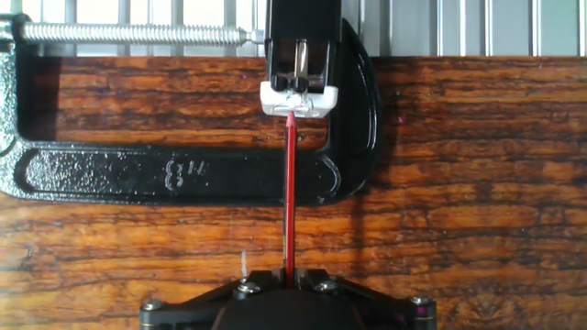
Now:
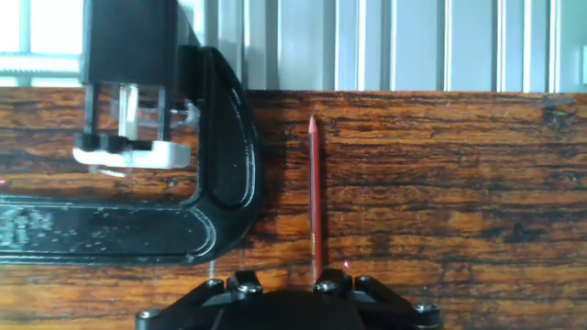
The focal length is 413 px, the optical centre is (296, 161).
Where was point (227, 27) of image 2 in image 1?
[347, 4]
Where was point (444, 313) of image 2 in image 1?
[540, 253]
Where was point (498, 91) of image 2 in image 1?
[583, 55]
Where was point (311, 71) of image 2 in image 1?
[418, 40]
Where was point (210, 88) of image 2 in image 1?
[341, 52]
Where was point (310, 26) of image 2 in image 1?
[417, 0]
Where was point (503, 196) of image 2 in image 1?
out of view
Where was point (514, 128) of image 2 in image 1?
out of view
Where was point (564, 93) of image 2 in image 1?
out of view
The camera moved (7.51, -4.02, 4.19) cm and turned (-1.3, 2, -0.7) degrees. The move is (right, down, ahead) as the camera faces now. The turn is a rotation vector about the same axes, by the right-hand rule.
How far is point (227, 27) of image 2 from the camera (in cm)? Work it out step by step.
Same point in image 1: (347, 4)
Lens distortion: small
With the camera's turn undone = (347, 4) rotated by (1.3, -2, 0.7) degrees = (335, -6)
Shift in x = 335 - 227 = 108 px
Pixels from centre = 335 - 296 = 39 px
Depth = (focal length * move right - pixels from centre * move ahead) / shift = (413 * 7.51 - 39 * 4.19) / 108 = (3101.63 - 163.41) / 108 = 2938.22 / 108 = 27.2 cm
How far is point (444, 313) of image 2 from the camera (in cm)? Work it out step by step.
Same point in image 1: (540, 253)
Lens distortion: small
With the camera's turn undone = (540, 253) rotated by (1.3, -2, 0.7) degrees = (519, 244)
Shift in x = 519 - 444 = 75 px
Pixels from centre = 519 - 296 = 223 px
Depth = (focal length * move right - pixels from centre * move ahead) / shift = (413 * 7.51 - 223 * 4.19) / 75 = (3101.63 - 934.37) / 75 = 2167.26 / 75 = 28.9 cm
